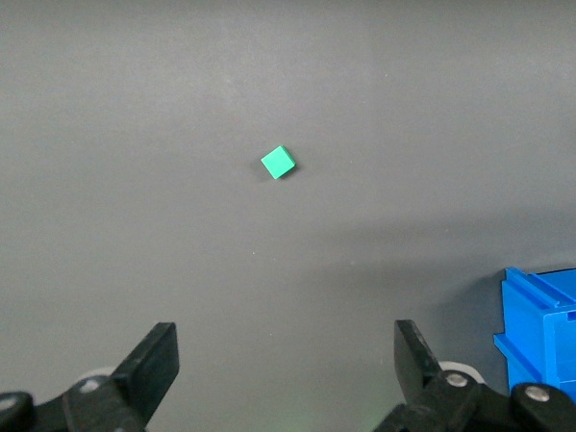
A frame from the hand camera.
State the distance between the gripper fingertips and the green cube. Use cm. Reply in plain English.
40.3 cm in a straight line.

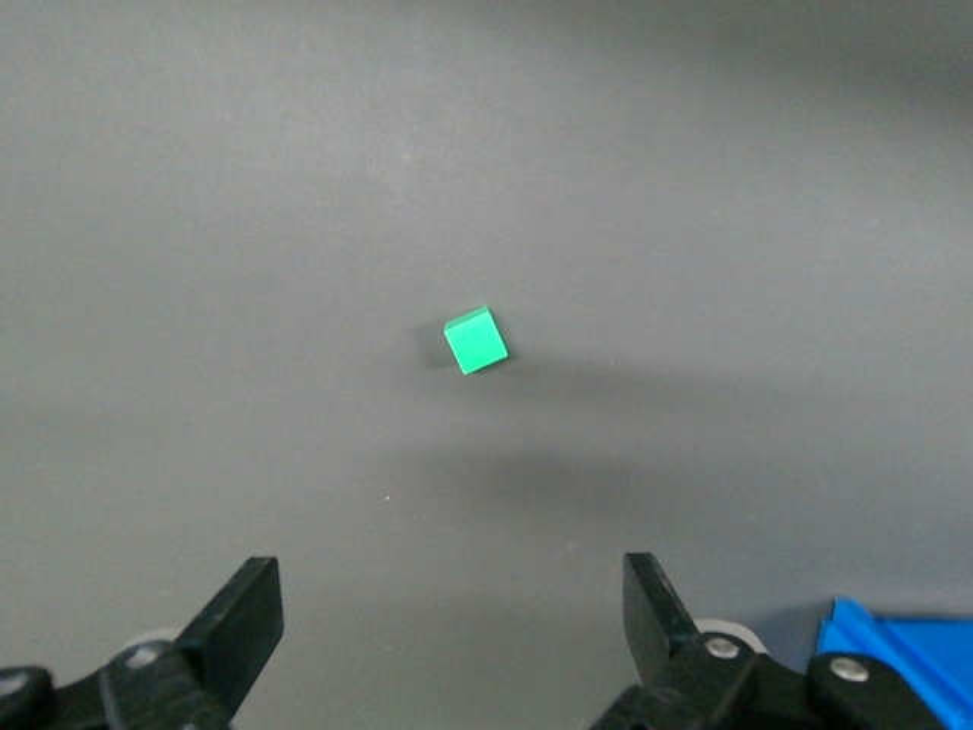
State the distance between the gripper fingertips and the green cube. Use cm. Reply in plain English.
27.2 cm in a straight line.

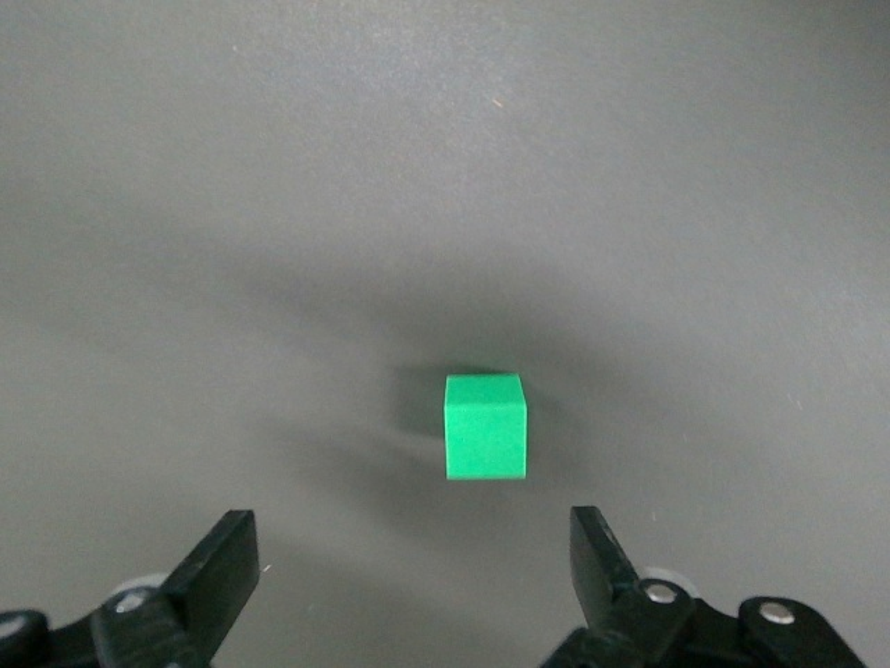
State the distance between the gripper fingertips and the green cube. Use cm. Reply in plain English.
7.5 cm in a straight line.

